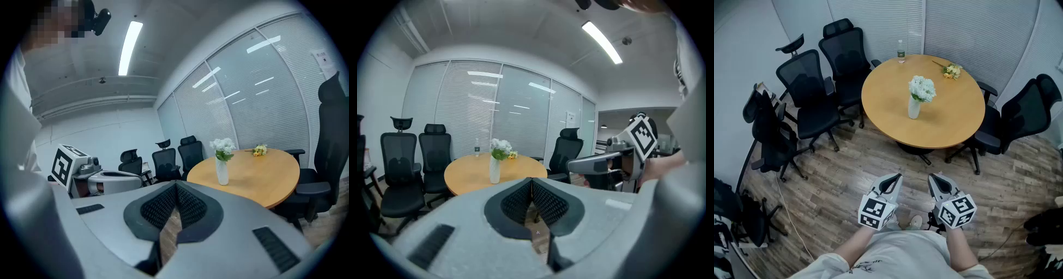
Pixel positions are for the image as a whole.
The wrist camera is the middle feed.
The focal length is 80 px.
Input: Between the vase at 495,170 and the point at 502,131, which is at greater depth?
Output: the point at 502,131
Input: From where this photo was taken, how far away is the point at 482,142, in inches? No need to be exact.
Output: 50 inches
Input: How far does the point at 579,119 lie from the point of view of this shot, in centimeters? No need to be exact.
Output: 212 centimeters
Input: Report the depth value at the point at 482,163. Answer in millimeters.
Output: 774 millimeters
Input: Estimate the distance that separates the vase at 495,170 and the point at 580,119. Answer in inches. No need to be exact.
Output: 96 inches
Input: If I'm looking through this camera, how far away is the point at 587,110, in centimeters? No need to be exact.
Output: 228 centimeters
